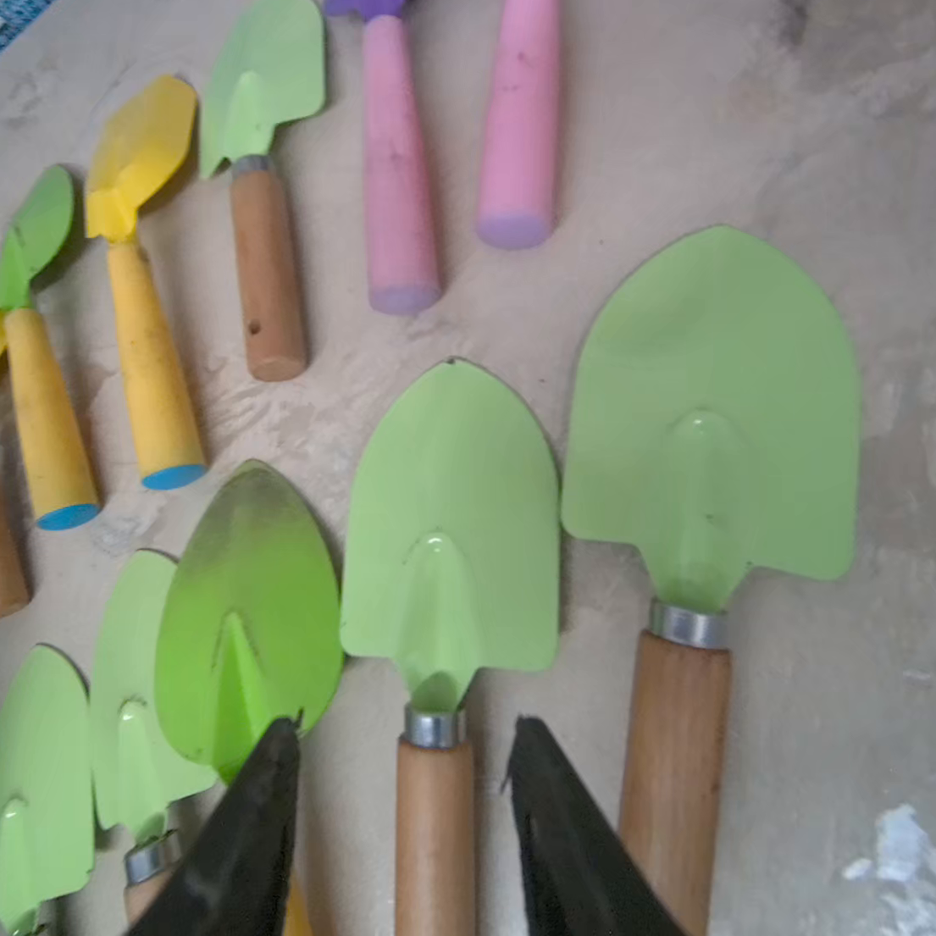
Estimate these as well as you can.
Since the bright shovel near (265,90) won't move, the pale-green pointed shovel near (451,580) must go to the left in the image to meet it.
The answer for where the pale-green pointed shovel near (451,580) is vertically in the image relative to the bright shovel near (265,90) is down.
